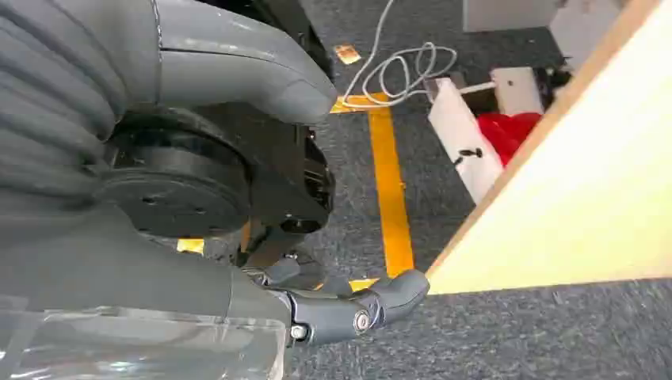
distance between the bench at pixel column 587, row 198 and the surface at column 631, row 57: 19.4 cm.
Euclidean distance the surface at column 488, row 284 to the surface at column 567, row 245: 22.6 cm.
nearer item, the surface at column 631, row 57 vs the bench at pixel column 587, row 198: The surface at column 631, row 57.
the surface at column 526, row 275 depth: 61.3 cm.
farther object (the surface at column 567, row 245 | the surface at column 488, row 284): The surface at column 488, row 284.
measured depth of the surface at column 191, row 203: 23.1 cm.
